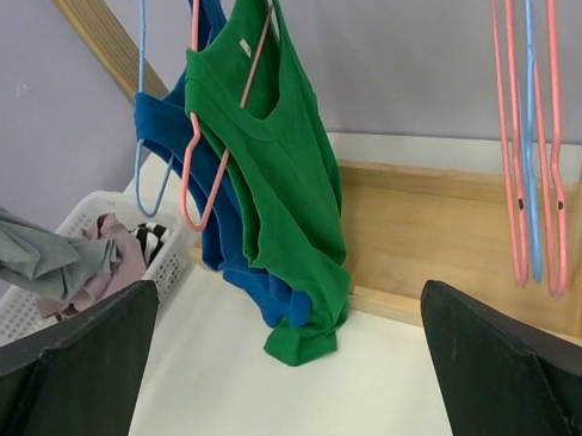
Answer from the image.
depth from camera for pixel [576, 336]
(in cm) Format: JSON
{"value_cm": 51.2}
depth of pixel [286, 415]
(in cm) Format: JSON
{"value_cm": 61.6}
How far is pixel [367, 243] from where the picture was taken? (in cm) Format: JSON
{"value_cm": 73.3}
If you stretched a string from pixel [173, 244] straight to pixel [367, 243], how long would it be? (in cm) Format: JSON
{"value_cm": 30.8}
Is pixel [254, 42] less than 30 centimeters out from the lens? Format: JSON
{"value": false}
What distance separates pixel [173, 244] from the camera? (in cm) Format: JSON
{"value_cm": 74.5}
